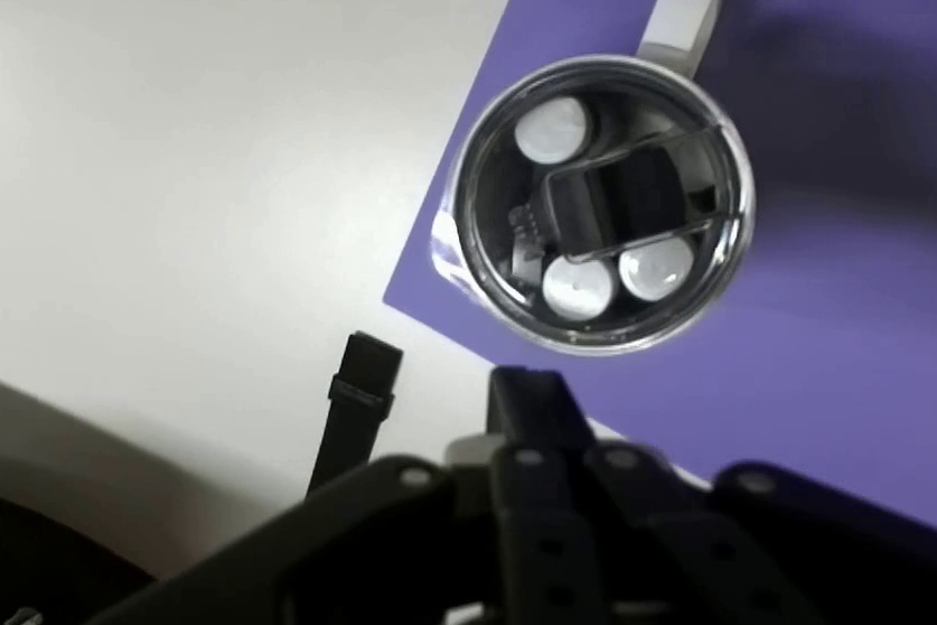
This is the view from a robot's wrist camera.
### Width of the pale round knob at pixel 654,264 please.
0.018m

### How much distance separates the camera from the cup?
0.247m

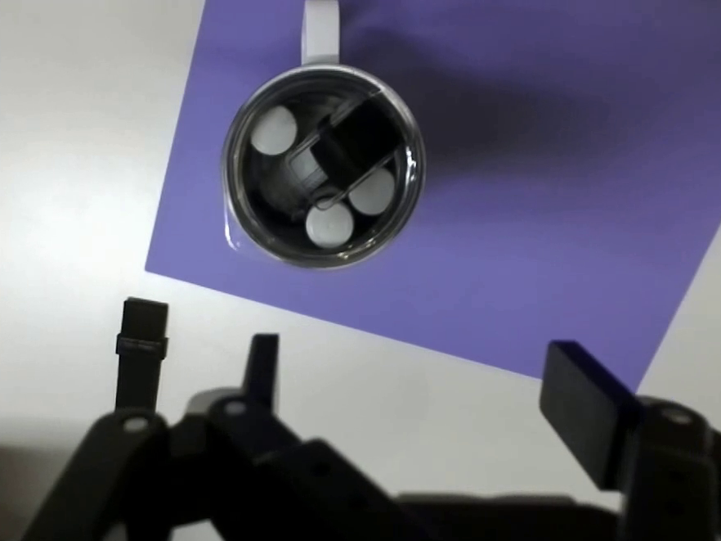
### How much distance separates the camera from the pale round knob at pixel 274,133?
0.251m

